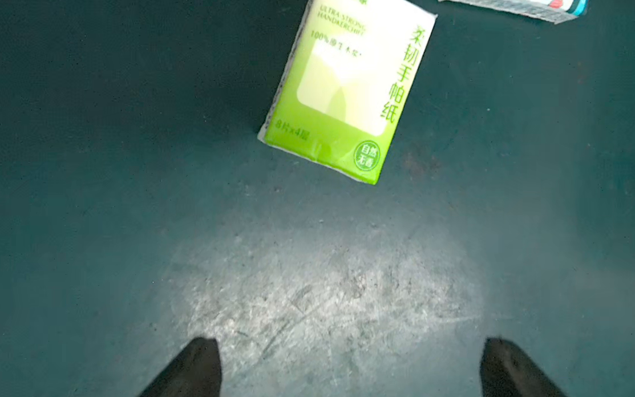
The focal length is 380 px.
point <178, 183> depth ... 6.7 in.
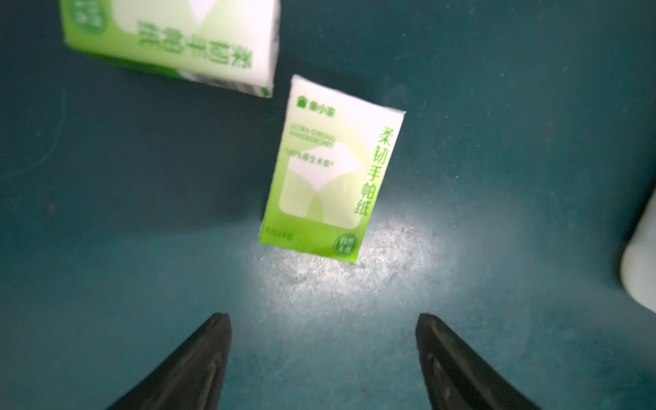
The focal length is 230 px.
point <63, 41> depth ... 4.0 in.
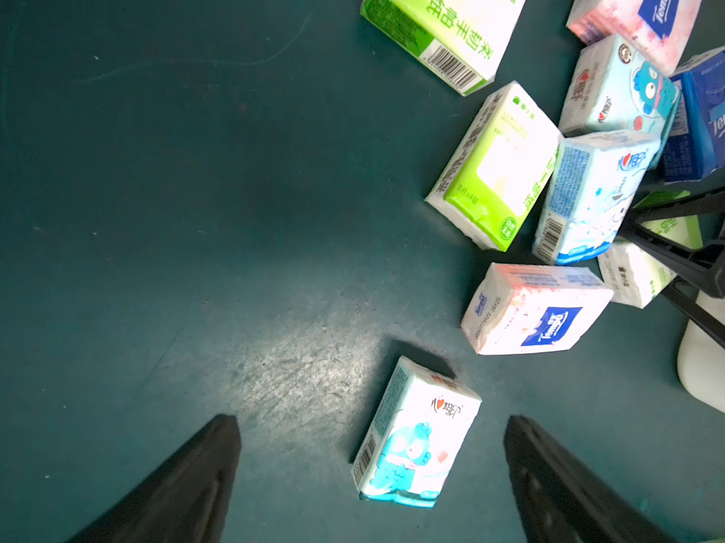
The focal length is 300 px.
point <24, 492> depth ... 5.9 in.
